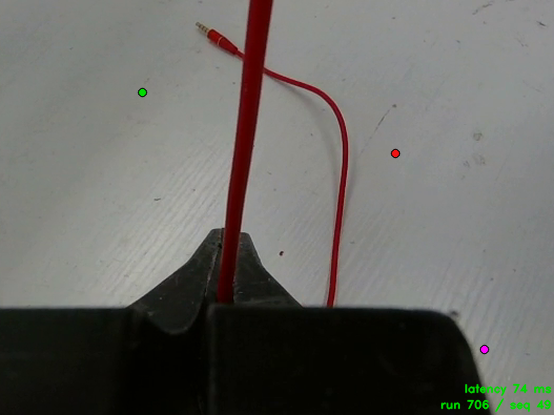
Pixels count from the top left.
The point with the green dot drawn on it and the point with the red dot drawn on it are 160 millimetres apart.
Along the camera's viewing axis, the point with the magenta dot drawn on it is 191 millimetres out.
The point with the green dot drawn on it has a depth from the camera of 258 millimetres.
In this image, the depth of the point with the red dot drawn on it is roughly 234 millimetres.
